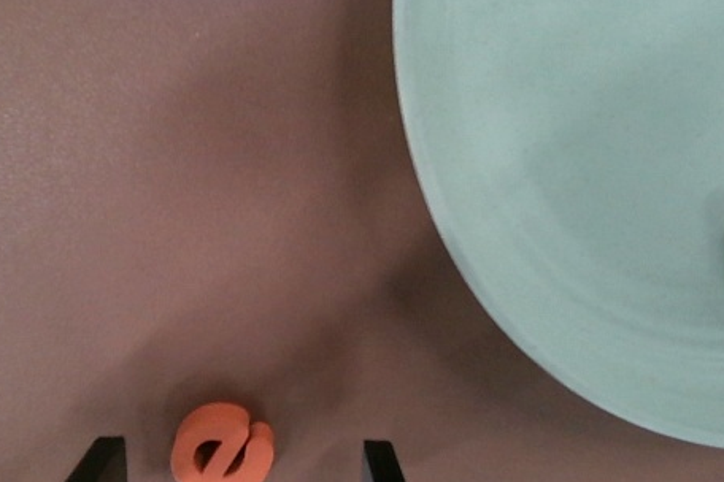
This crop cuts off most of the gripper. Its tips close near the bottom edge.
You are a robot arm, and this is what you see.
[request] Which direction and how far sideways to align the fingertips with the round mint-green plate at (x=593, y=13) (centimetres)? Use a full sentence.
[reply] The lateral shift required before the jaws line up with the round mint-green plate at (x=593, y=13) is 8.1 centimeters right.
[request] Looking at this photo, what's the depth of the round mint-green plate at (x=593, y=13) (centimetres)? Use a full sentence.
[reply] The estimated depth of the round mint-green plate at (x=593, y=13) from the camera is 14.0 centimeters.
